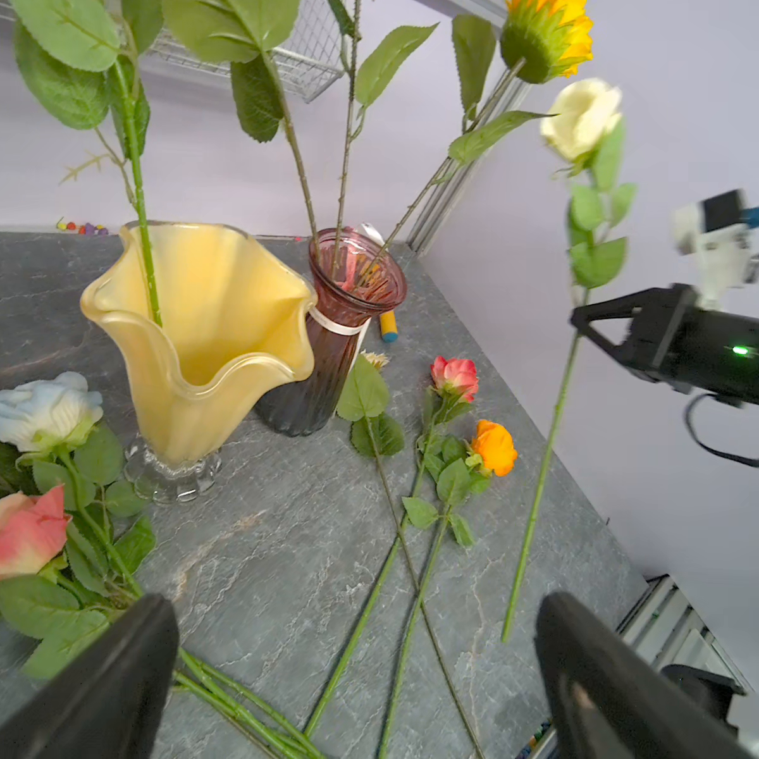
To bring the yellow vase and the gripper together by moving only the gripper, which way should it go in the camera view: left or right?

left

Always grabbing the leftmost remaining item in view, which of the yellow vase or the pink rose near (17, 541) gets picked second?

the yellow vase

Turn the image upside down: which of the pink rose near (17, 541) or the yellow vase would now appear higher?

the pink rose

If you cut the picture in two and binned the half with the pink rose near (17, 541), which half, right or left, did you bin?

left

